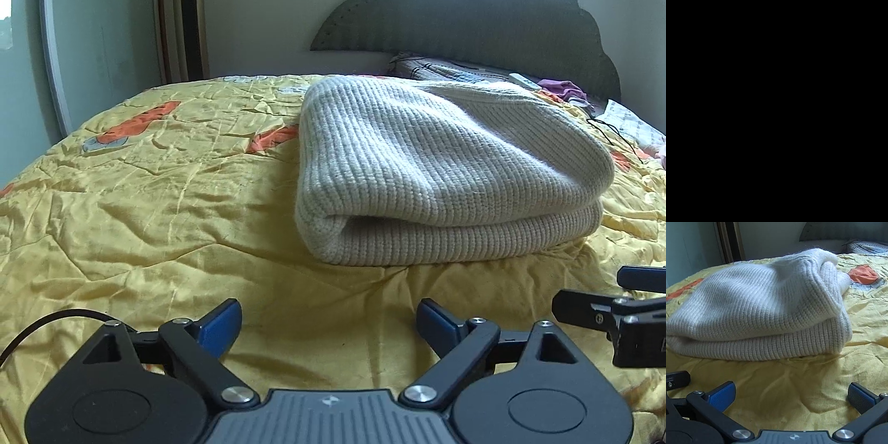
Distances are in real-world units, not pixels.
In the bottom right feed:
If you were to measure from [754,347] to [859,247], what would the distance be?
104.4 cm

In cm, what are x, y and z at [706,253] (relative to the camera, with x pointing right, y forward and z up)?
(-61.9, 131.2, 68.3)

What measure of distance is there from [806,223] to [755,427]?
5.147 ft

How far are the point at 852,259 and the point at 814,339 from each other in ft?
1.71

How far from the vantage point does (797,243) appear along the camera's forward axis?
4.648ft

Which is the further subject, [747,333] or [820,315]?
[747,333]

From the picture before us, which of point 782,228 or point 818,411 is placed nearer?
point 818,411

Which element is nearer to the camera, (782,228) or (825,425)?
(825,425)

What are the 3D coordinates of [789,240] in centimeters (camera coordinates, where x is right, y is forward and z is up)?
(9.1, 140.8, 82.3)

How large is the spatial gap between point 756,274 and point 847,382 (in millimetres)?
209

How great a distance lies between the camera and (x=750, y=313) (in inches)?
7.17

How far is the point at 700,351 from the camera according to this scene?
223mm

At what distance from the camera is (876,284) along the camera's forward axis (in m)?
0.33

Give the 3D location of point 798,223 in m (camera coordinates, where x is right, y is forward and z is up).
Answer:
(0.167, 1.303, 0.959)

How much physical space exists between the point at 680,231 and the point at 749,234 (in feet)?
2.10

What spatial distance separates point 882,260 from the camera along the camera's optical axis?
0.53 metres

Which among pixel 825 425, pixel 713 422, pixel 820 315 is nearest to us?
pixel 713 422

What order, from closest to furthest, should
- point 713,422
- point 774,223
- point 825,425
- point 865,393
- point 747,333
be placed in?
1. point 713,422
2. point 865,393
3. point 825,425
4. point 747,333
5. point 774,223

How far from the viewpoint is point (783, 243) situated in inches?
56.31

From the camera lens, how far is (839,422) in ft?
0.41

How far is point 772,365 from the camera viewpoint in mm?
195

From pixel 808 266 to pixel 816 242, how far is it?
143.7 centimetres

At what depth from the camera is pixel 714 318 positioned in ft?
0.66
